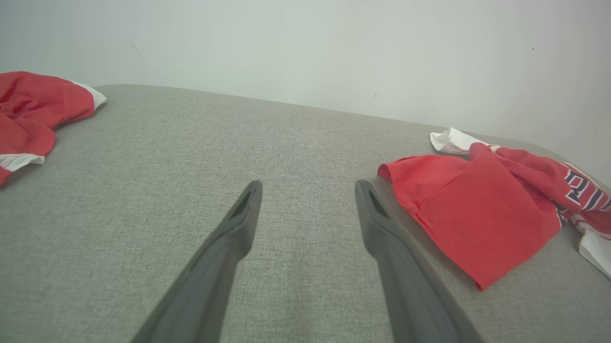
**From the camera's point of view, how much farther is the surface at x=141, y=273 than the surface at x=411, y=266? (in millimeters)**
About 86 millimetres.

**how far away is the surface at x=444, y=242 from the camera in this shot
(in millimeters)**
About 201 millimetres.

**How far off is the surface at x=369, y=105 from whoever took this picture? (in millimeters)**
About 634 millimetres.

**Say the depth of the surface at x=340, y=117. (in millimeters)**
About 412 millimetres.

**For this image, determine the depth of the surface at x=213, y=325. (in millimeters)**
About 62 millimetres.

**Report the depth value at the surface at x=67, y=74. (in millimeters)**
About 529 millimetres.

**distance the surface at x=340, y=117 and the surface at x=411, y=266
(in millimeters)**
About 373 millimetres.

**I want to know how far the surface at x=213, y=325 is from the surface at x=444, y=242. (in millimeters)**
About 202 millimetres.

